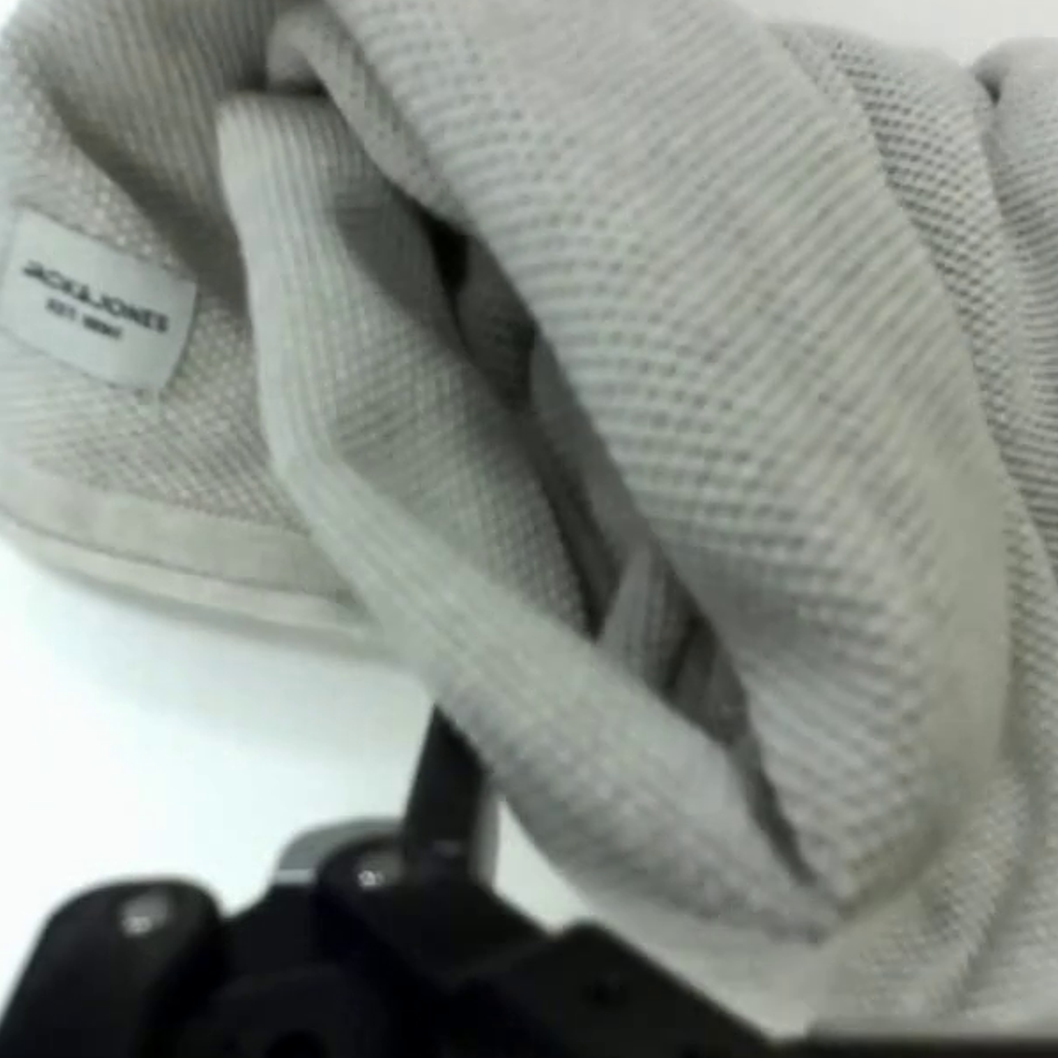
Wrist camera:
Of the shirt and the label, the one in front from the camera's view is the shirt.
A ruler laid along the label would read about 30mm.
The Euclidean distance from the label near (96, 301) to the shirt near (682, 358) measures 108mm.
From the image, the width of the label is estimated at 19mm.
